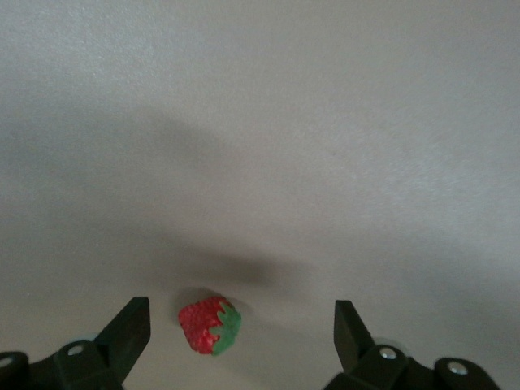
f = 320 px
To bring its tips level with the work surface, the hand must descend three centimetres.
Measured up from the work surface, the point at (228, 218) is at zero centimetres.
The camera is eighteen centimetres above the work surface.
